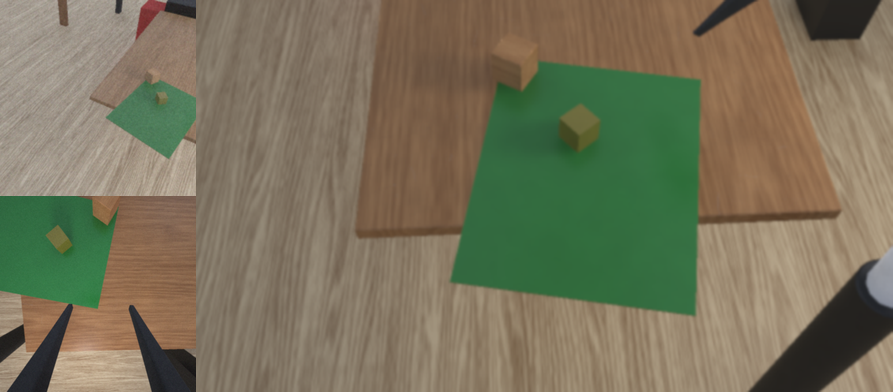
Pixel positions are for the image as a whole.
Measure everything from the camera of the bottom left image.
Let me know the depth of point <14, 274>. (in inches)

12.0 in

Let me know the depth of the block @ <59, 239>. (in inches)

10.0 in

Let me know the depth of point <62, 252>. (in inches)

11.5 in

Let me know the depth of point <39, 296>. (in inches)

12.4 in

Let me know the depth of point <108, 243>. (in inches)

11.9 in

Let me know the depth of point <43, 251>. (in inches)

11.8 in

